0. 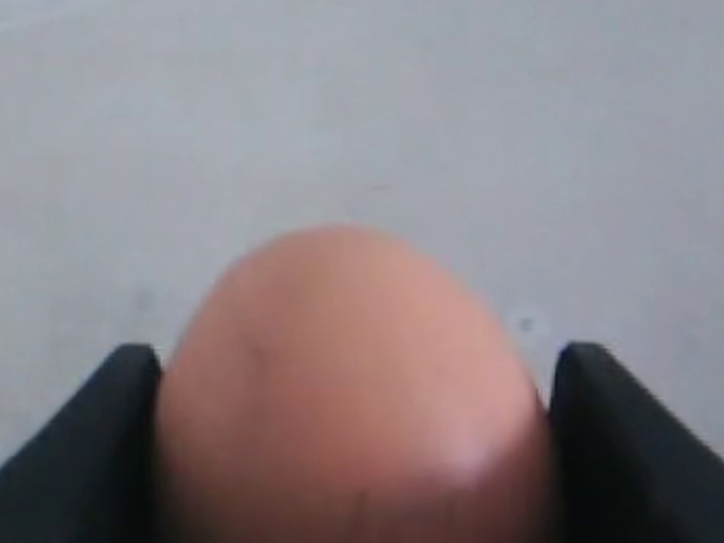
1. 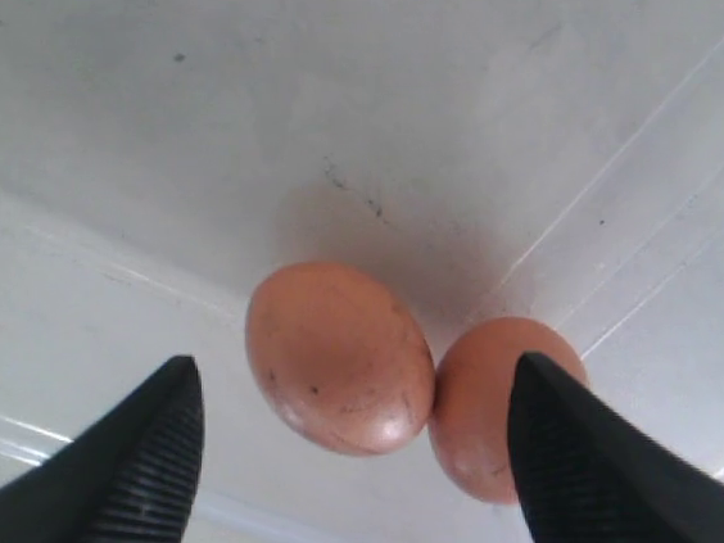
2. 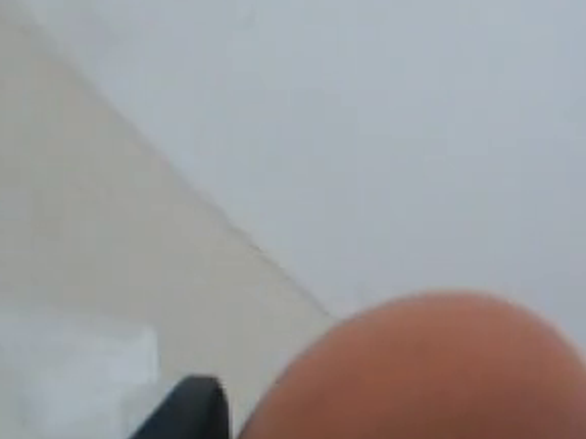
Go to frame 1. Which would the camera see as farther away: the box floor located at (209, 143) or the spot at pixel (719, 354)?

The spot at pixel (719, 354).

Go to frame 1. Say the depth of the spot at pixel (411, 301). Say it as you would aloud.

Nineteen centimetres.

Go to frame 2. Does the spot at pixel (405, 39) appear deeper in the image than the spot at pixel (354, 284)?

No.

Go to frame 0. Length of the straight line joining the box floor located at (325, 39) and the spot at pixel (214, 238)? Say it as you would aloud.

Five centimetres.

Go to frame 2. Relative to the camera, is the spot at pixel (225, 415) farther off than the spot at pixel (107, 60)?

No.

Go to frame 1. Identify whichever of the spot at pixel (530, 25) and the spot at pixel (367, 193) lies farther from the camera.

The spot at pixel (367, 193).

